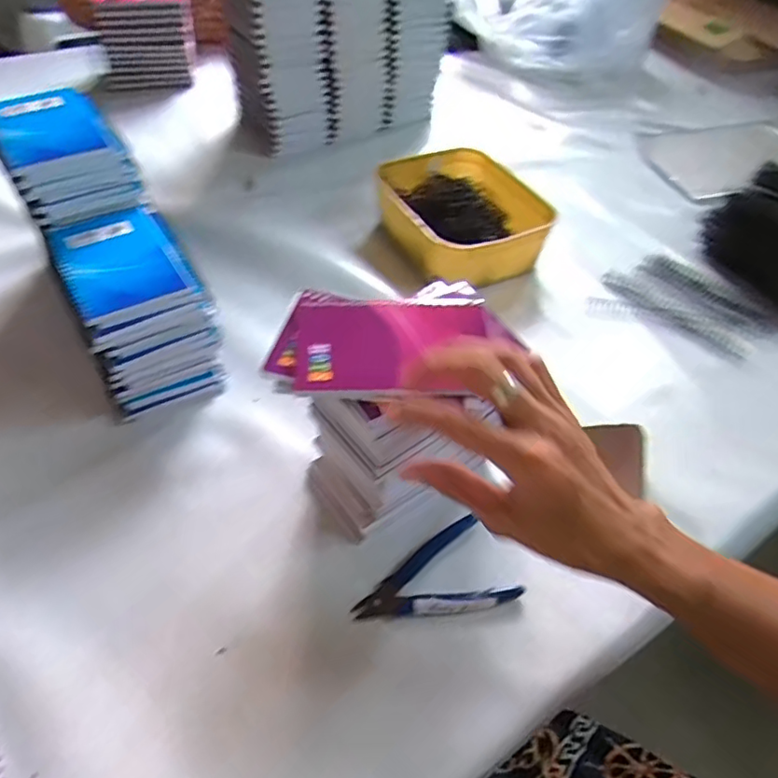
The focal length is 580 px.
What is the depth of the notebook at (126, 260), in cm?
48.1
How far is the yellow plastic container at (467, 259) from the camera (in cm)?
67.8
